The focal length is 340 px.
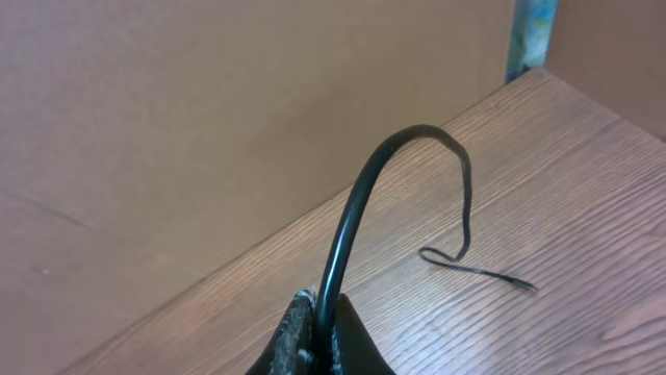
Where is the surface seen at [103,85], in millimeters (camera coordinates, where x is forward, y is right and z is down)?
(334, -226, -100)

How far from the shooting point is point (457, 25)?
472 millimetres

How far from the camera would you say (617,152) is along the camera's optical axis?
0.49 m

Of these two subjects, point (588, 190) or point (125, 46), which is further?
point (588, 190)

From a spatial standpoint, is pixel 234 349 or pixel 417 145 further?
pixel 417 145

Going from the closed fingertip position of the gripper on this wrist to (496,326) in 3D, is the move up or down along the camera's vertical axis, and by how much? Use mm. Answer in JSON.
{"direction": "down", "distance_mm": 149}

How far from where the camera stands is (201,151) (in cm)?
44.1

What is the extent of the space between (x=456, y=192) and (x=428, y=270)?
0.14 m

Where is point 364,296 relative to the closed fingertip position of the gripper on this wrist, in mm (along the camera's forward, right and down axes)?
(425, 54, 135)

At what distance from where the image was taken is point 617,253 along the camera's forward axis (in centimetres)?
43.0

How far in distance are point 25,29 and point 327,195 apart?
44.8cm

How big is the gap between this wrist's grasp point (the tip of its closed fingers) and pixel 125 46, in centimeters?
33.9

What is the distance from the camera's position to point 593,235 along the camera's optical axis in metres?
0.45

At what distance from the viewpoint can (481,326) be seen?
0.44 metres

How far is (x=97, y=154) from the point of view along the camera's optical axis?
383 mm

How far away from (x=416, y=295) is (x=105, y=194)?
0.44m

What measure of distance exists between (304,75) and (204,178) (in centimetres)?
20.0

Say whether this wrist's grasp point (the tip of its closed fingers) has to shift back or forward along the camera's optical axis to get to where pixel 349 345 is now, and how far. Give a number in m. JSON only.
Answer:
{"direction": "back", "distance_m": 0.031}

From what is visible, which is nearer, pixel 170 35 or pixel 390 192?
pixel 170 35

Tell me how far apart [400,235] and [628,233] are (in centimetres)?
29.7

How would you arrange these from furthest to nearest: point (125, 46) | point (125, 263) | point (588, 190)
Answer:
point (125, 263)
point (588, 190)
point (125, 46)

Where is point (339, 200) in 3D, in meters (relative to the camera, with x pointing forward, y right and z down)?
(0.619, 0.018, 0.027)

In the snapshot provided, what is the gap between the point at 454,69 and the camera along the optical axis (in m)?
0.53

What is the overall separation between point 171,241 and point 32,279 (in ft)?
0.60

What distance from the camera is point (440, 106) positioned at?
0.58 m

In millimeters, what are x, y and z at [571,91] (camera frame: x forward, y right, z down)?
(559, 405, -158)

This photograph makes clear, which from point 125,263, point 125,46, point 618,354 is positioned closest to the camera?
point 125,46
